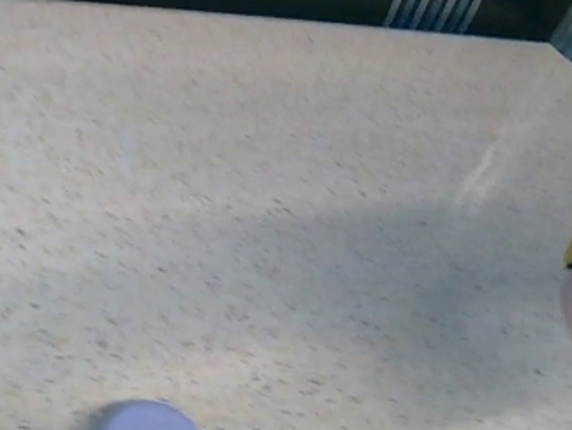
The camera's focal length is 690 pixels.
How far back from the lens is point <254, 256>?
16 inches
How far back from the lens is point <145, 2>?
25 inches
How far back from the lens is point <215, 365>?
14 inches
How far back from the lens is point <16, 369>?
12 inches
How far back from the lens is point <254, 298>?
15 inches
How far back from the lens is point <106, 37>?
22 inches
What is the direct line distance between point <145, 2> and point <215, 365>?
16 inches
